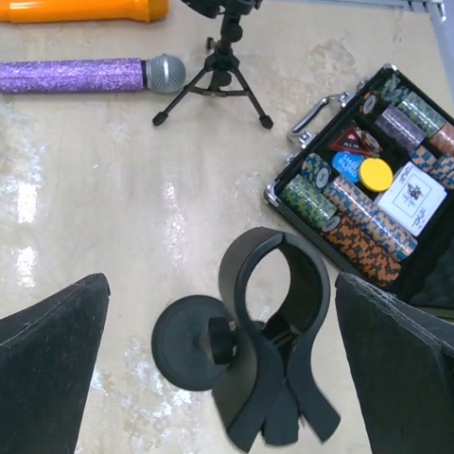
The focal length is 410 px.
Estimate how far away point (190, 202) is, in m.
0.54
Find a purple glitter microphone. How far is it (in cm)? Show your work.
Pixel: (112, 75)
Edge pixels: (88, 60), (88, 92)
Size in the image = 92 − 60 = 32 px
Real size ≈ 3.9 cm
Distance = focal length × real size ÷ size in the image = 410 × 3.9 ÷ 32 = 50.0 cm
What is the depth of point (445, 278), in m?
0.49
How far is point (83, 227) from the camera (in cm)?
50.3
